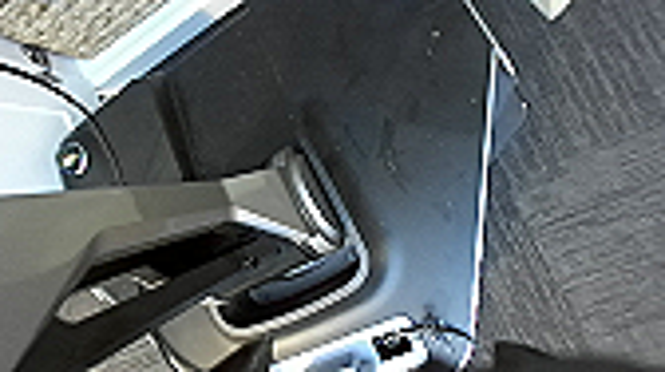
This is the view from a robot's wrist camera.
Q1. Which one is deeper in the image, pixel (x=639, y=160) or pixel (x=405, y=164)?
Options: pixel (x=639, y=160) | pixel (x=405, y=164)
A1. pixel (x=639, y=160)

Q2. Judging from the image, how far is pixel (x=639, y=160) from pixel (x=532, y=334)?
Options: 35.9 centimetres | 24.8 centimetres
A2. 35.9 centimetres

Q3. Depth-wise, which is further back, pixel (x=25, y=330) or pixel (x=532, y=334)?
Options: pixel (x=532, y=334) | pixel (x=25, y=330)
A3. pixel (x=532, y=334)

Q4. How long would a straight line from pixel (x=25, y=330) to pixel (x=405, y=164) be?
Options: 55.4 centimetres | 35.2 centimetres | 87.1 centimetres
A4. 35.2 centimetres

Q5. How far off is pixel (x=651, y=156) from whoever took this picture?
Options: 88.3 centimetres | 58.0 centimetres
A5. 58.0 centimetres

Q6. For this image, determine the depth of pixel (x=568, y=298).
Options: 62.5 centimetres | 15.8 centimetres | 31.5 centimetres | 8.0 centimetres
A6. 62.5 centimetres

